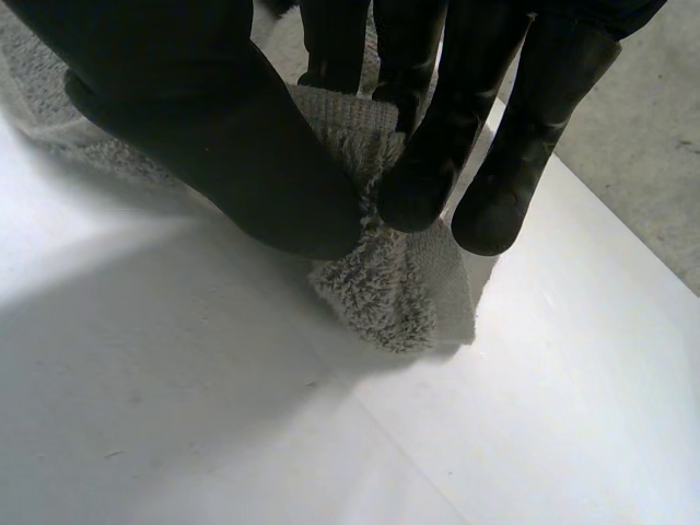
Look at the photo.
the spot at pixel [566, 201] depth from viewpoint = 46.8 centimeters
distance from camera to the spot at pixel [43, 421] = 10.7 centimeters
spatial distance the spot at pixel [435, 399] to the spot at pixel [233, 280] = 9.5 centimeters
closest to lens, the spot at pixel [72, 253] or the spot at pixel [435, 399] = The spot at pixel [72, 253]
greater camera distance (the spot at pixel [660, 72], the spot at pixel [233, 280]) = The spot at pixel [660, 72]
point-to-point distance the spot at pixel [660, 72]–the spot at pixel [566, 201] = 19.9 centimeters
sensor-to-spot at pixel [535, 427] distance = 20.2 centimeters
